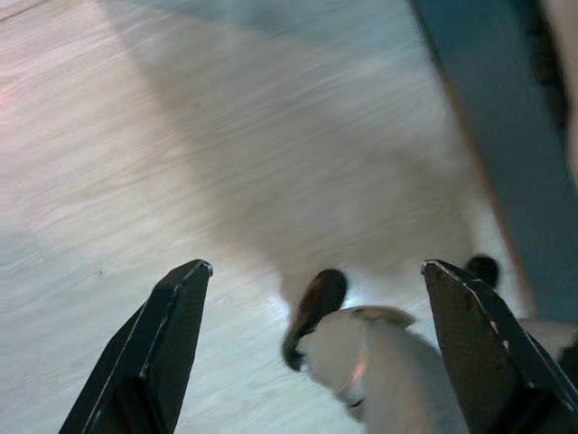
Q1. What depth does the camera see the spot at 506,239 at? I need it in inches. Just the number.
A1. 27.0

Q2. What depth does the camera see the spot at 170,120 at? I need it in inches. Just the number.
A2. 25.9

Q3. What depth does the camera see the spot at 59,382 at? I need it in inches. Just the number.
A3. 24.4

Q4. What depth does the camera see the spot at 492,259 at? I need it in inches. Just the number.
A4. 26.7

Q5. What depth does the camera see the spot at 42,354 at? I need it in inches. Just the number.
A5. 24.5

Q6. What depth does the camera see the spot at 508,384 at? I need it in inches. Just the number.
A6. 2.7

